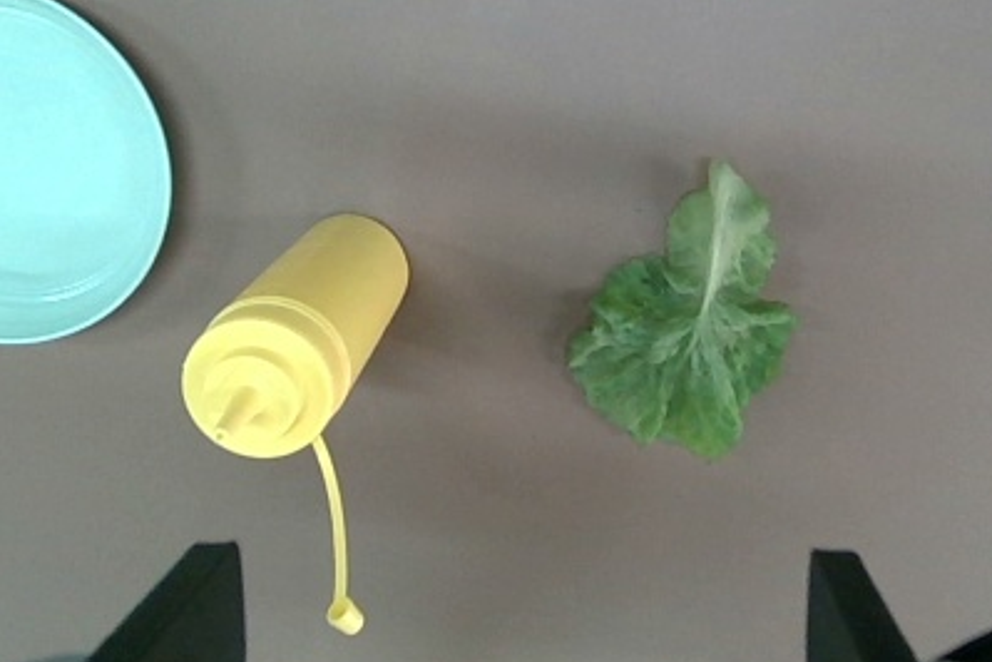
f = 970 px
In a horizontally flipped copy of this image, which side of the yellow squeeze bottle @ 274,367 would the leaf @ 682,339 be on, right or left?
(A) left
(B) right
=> (A) left
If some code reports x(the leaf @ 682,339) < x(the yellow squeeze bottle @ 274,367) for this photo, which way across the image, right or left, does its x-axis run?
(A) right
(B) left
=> (B) left
